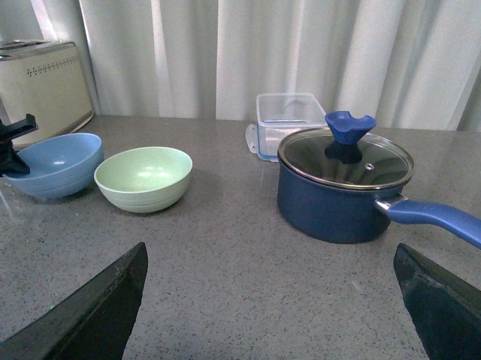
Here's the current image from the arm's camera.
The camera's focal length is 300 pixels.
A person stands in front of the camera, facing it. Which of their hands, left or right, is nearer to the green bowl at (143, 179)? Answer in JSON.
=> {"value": "right"}
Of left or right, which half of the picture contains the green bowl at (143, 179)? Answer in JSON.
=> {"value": "left"}
